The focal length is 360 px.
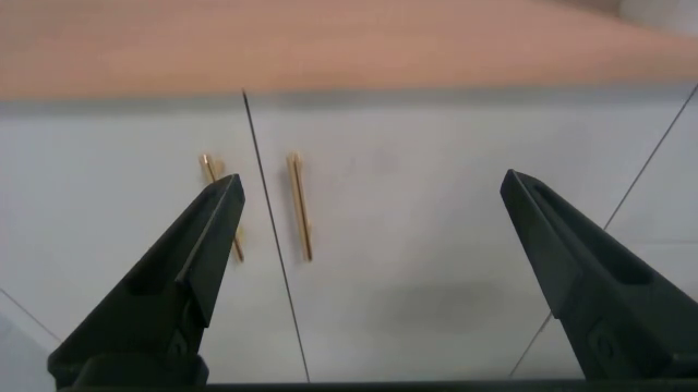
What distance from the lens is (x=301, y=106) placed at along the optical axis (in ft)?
1.012

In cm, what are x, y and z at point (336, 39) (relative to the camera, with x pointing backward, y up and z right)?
(-33.7, 15.2, -1.0)

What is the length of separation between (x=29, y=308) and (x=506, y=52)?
0.692 meters

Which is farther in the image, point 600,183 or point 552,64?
point 600,183

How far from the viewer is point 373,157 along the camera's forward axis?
0.344m

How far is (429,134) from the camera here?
326 millimetres

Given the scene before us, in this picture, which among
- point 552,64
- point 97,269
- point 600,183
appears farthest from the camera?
point 97,269

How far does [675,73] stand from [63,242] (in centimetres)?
64.6

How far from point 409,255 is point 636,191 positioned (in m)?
0.259

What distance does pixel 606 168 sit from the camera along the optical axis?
35.9cm

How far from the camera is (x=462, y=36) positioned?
33.3 centimetres

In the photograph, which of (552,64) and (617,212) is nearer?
(552,64)

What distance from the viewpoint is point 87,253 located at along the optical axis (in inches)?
16.95

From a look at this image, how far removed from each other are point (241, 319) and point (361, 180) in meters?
0.313

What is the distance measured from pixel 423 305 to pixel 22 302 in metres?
0.569

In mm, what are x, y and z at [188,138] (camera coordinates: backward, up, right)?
(-328, 56, -148)

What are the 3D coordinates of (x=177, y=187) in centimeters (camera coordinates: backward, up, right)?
(-36.6, 1.1, -17.6)

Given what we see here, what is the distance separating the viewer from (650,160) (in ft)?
1.168

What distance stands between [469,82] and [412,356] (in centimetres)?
48.9

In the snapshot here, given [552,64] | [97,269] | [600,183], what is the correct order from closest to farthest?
1. [552,64]
2. [600,183]
3. [97,269]

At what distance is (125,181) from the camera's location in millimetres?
360

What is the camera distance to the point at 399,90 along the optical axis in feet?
0.973
